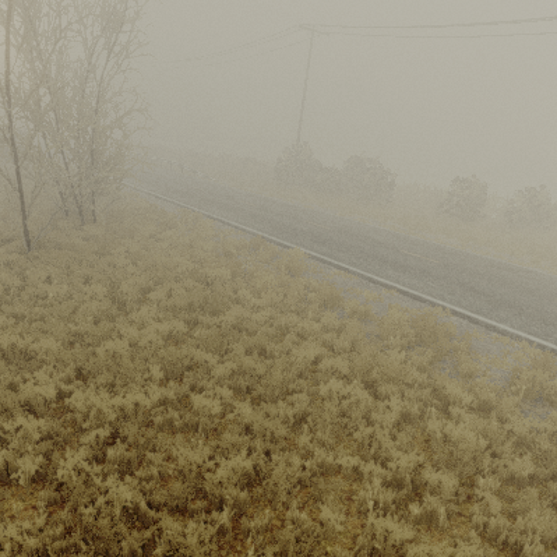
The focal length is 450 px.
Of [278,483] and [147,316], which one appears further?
[147,316]

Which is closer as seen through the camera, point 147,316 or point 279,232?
point 147,316

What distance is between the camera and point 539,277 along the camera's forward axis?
1679 cm

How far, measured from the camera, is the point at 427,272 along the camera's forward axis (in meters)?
15.8

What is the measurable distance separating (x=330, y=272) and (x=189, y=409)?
891cm

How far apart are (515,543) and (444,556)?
140 centimetres

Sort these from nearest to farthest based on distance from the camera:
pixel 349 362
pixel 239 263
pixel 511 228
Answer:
pixel 349 362
pixel 239 263
pixel 511 228

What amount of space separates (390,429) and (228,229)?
13901 millimetres

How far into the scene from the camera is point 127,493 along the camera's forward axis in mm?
5071

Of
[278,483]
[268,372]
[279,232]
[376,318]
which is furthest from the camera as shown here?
[279,232]

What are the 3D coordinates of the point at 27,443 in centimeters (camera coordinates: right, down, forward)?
(-342, 224, 595)

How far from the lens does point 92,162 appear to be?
1739 cm

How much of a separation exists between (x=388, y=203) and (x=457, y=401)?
80.1ft

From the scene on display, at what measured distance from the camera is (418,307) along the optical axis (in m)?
13.1

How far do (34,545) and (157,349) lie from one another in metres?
4.86

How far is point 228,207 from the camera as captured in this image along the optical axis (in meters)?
24.6

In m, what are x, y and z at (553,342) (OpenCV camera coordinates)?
(6.74, 1.59, 11.20)

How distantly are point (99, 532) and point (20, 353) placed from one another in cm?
498

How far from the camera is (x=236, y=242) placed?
1715 centimetres

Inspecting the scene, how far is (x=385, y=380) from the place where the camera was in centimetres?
858

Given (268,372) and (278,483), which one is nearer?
(278,483)

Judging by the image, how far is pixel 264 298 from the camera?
463 inches

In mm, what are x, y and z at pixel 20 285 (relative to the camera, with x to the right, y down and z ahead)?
(-7021, 195, 11892)
